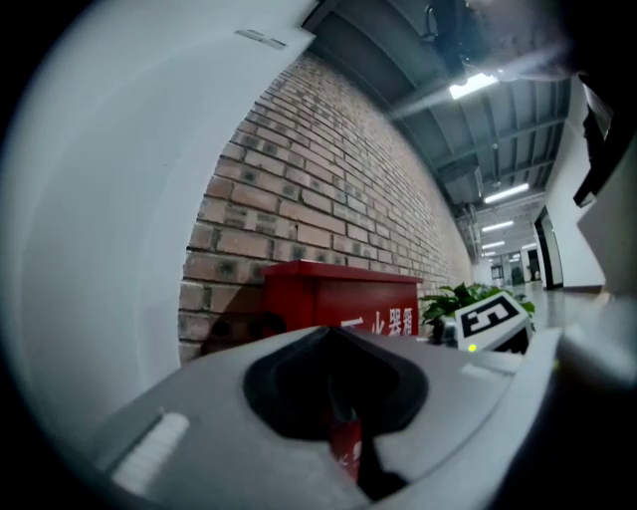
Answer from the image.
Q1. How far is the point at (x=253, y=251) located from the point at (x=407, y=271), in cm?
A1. approx. 76.0 centimetres

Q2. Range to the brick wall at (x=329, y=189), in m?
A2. approx. 0.506 metres

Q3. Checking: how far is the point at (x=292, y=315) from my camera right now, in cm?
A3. approx. 17.4 centimetres

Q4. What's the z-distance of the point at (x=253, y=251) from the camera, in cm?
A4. approx. 32.0 centimetres

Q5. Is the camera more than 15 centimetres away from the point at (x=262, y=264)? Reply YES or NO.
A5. YES

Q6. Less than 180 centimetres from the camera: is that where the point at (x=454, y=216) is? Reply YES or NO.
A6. NO

